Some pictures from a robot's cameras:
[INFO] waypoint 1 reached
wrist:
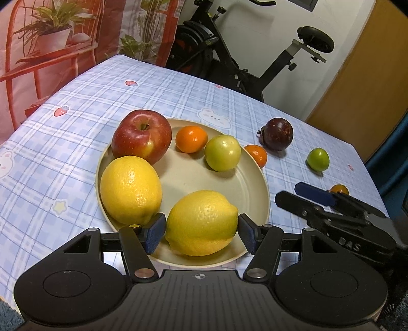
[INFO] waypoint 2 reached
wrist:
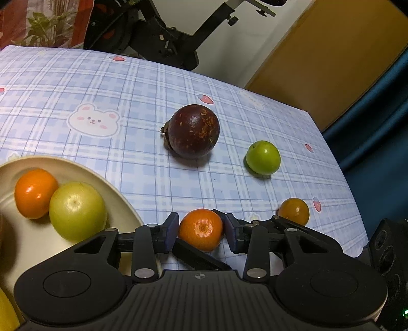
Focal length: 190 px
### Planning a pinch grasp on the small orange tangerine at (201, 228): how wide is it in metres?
around 0.034 m

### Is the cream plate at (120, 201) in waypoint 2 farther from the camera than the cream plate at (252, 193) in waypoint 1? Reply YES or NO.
NO

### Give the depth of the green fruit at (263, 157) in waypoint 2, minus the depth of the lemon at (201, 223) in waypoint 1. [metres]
0.101 m

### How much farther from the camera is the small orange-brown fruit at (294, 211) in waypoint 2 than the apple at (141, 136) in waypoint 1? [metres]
0.035 m

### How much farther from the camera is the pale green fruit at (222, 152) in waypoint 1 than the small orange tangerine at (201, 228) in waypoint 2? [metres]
0.084 m

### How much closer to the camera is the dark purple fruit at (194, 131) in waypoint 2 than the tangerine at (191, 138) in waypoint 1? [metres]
0.053 m

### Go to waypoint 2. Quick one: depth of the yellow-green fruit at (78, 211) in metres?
around 0.101 m

